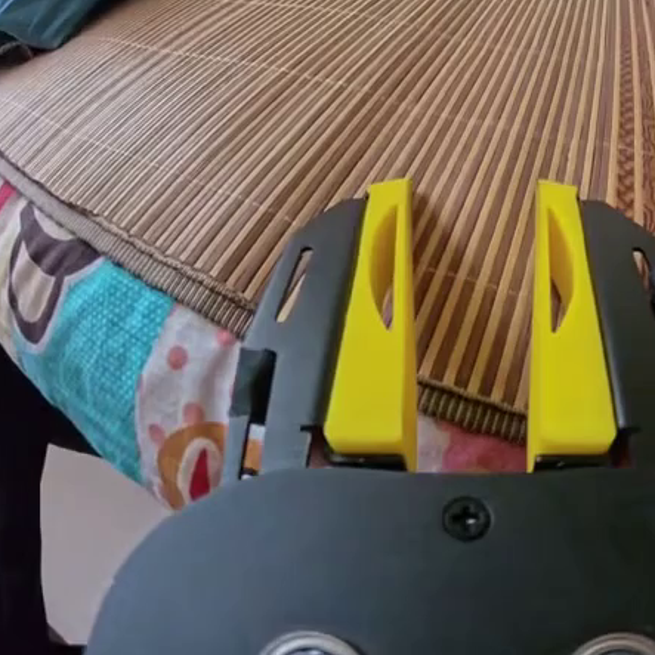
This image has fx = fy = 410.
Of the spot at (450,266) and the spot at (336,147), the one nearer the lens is the spot at (450,266).
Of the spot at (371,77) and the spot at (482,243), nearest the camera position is the spot at (482,243).
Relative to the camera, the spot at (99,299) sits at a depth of 18.2 centimetres.
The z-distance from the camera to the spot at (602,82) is 18.8 centimetres.
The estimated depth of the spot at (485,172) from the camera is 17.9 centimetres.
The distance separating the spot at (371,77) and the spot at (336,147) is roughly 6.9 centimetres.
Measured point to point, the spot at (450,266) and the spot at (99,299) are 15.5 centimetres apart.
